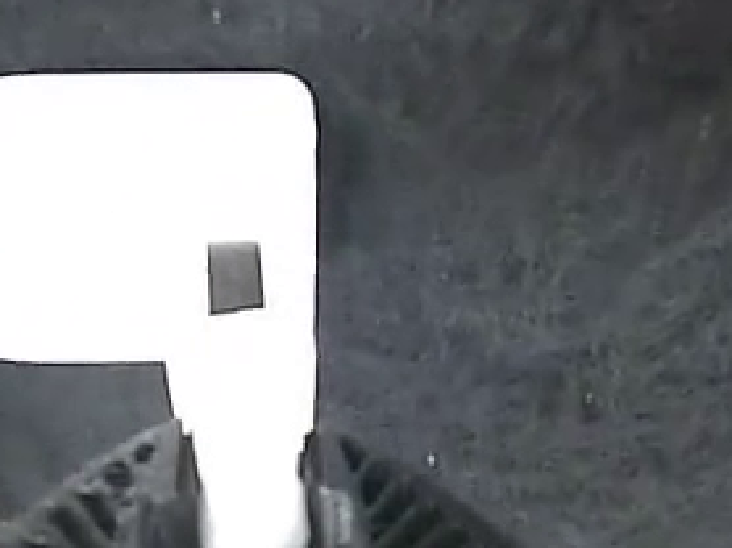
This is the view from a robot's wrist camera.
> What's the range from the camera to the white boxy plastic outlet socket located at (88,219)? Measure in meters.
0.128 meters
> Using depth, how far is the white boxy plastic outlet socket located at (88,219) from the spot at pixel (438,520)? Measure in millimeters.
49 millimeters
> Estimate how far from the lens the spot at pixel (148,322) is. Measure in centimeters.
13.5 centimeters
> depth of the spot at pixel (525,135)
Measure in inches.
5.6 inches
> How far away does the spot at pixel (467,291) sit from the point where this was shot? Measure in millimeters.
159 millimeters
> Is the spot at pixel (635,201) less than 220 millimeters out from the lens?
yes
